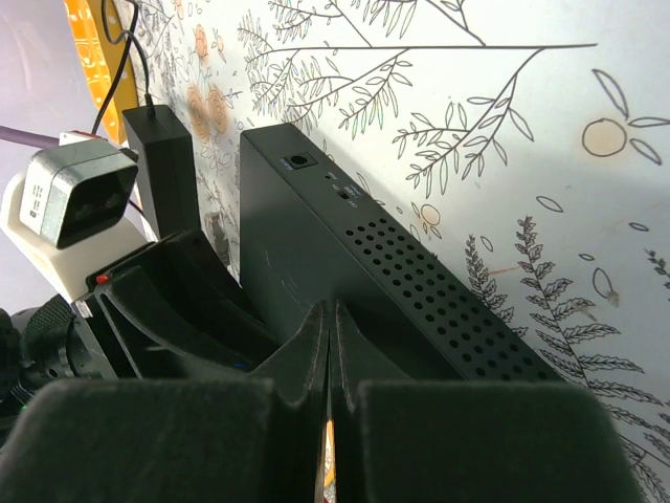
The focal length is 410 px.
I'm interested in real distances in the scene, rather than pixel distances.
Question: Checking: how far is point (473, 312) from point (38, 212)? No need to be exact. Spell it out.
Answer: One hundred ninety-one millimetres

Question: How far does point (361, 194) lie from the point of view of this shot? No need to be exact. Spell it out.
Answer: One hundred fifty-four millimetres

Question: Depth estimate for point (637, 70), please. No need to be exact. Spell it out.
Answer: Seventy-seven millimetres

